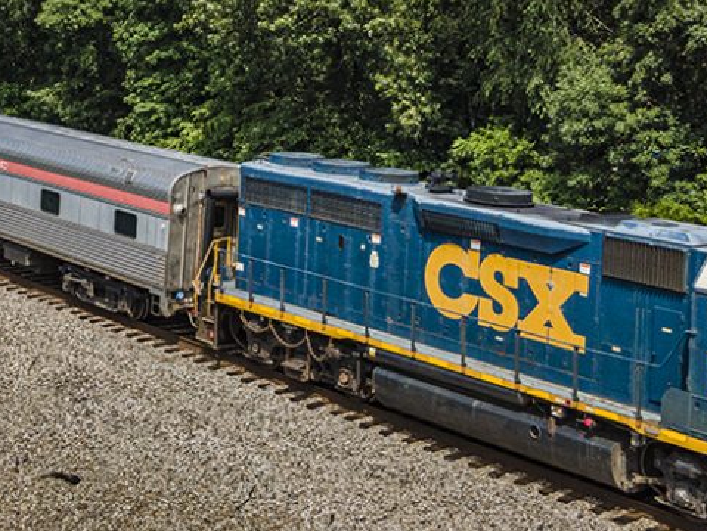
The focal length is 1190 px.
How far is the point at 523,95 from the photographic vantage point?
28828 millimetres

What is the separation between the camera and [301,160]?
2203cm

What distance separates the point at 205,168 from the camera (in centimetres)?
2280

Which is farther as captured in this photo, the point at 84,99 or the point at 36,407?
the point at 84,99

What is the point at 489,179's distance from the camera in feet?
94.6

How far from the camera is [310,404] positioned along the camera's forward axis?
772 inches

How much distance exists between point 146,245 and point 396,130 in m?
9.96

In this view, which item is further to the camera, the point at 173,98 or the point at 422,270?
the point at 173,98

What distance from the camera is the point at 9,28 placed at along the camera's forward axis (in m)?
41.3

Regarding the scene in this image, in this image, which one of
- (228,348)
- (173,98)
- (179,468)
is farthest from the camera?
(173,98)

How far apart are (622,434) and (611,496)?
2.82 ft

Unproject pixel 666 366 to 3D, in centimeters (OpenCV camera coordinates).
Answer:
(394, 125, 1545)

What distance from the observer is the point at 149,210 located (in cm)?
2269

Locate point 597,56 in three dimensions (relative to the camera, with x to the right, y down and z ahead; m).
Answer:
(5.34, -4.60, 26.12)

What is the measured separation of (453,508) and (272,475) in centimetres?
250

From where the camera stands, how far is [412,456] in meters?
17.4

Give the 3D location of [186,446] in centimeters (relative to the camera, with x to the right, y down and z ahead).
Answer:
(-241, 258, 1744)

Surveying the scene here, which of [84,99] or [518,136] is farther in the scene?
[84,99]

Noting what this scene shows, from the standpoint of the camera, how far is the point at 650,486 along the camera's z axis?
16055mm

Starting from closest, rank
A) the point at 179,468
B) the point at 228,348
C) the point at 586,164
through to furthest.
the point at 179,468
the point at 228,348
the point at 586,164

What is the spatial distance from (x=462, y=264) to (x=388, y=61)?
1239cm

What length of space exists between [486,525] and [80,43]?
29978 millimetres

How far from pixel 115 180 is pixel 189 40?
14737 millimetres
